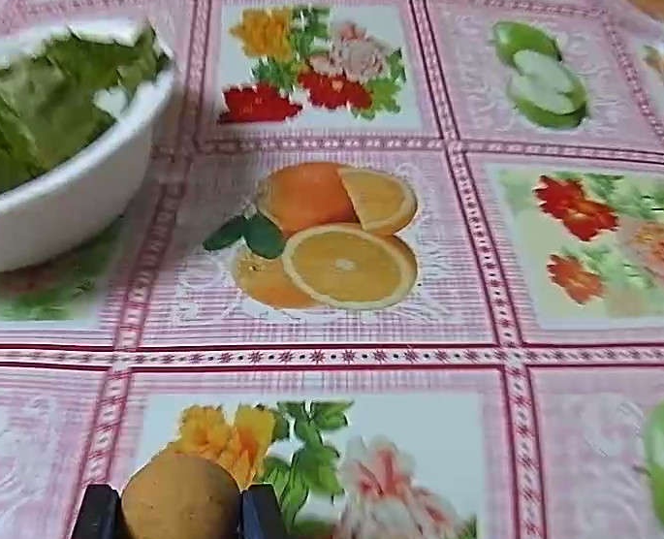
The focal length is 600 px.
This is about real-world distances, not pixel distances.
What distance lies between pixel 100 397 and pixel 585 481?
14.9 centimetres

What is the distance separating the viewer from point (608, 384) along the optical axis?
172 millimetres

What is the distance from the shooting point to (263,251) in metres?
0.217

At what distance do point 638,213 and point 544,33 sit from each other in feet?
0.464

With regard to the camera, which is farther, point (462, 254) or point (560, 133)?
point (560, 133)

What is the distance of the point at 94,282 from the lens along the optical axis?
8.15 inches

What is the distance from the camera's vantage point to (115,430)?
6.47 inches

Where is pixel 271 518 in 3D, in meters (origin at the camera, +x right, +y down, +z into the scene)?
(-0.009, 0.044, 0.099)

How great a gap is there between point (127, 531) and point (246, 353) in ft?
0.282

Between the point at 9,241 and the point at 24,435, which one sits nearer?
the point at 24,435

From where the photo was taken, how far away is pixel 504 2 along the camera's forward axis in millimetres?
329

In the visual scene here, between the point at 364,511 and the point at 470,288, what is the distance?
0.087m

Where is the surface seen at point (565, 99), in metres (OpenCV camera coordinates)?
(0.128, -0.091, 0.293)

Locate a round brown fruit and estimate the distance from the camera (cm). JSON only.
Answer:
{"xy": [178, 521], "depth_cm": 10.3}

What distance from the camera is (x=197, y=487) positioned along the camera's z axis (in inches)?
4.28

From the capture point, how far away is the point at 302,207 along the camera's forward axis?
0.236 m

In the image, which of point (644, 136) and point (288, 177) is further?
point (644, 136)

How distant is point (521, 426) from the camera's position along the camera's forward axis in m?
0.164
